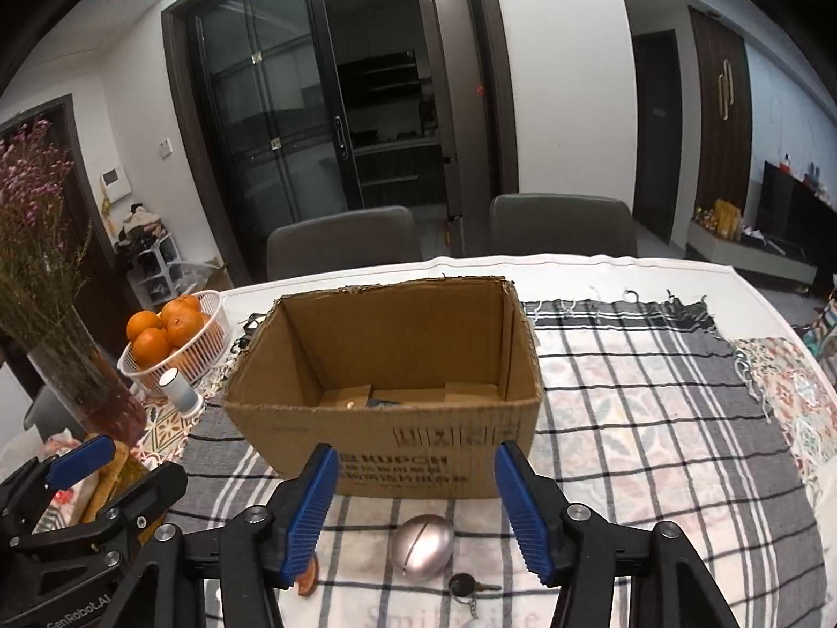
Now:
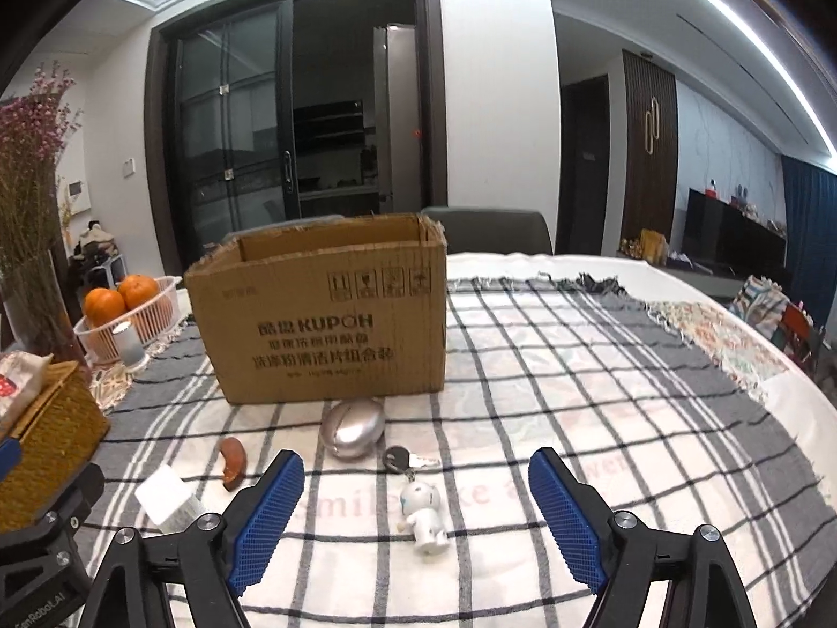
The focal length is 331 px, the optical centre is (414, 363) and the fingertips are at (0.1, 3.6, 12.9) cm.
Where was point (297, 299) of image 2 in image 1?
[359, 441]
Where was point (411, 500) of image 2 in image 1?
out of view
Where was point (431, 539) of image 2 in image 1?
out of view
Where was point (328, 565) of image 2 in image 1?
out of view
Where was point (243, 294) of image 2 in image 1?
[297, 431]
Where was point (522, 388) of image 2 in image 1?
[596, 494]
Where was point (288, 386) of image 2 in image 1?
[354, 488]
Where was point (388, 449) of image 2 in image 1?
[455, 574]
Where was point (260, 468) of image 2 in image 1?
[332, 574]
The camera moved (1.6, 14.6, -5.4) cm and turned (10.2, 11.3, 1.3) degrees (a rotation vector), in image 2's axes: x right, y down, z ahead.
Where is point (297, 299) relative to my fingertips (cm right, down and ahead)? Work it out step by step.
Match in image 1: (359, 441)
Lens distortion: small
Corrected for the turn = (359, 441) rotated by (-10.2, -11.3, -1.3) degrees = (285, 516)
Shift in y = 516 - 299 = 217 px
Pixels from centre = 516 - 363 = 153 px
Depth = (focal length × move down - pixels from centre × move ahead) / shift = (331 × 14.6 - 153 × (-5.4)) / 217 = (4832.6 - (-826.2)) / 217 = 5658.8 / 217 = 26.1 cm
Right of the camera ≈ -9.9 cm
Down from the camera ≈ -5.3 cm
From the fingertips = (right, down, depth) - fingertips = (-9.9, -5.3, 26.1) - (0.1, 3.6, 12.9) = (-10.0, -8.9, 13.2) cm
Between the fingers? no
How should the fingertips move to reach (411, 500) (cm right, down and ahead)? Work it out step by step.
Match in image 1: out of view, so can't triangulate
Depth ≈ 19.9 cm
Right of the camera ≈ -0.2 cm
Down from the camera ≈ 8.8 cm
From the fingertips = (right, down, depth) - fingertips = (-0.2, 8.8, 19.9) - (0.1, 3.6, 12.9) = (-0.3, 5.2, 7.0) cm
Between the fingers? no
